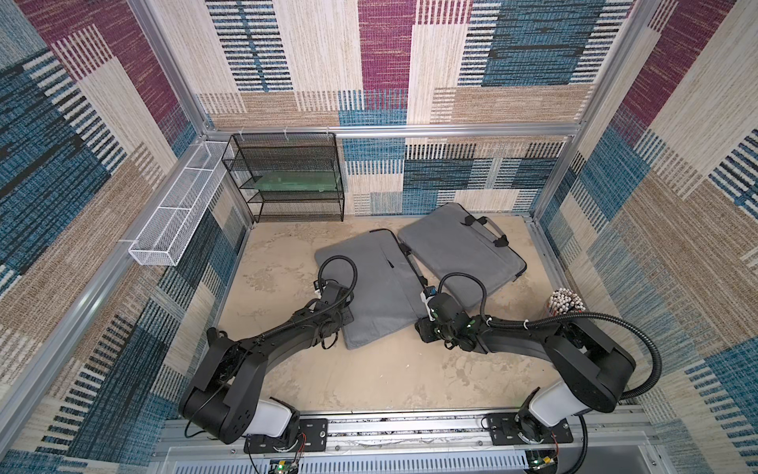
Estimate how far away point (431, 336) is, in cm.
82.5
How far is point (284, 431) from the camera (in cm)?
63.5
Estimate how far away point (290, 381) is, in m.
0.838
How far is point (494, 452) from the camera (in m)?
0.736
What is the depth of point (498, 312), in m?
0.964
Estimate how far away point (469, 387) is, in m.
0.824
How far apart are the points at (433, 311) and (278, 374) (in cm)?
48.2
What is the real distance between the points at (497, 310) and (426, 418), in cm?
39.7
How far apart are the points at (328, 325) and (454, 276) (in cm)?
39.4
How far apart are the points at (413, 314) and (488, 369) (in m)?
0.261
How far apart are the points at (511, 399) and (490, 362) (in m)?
0.102
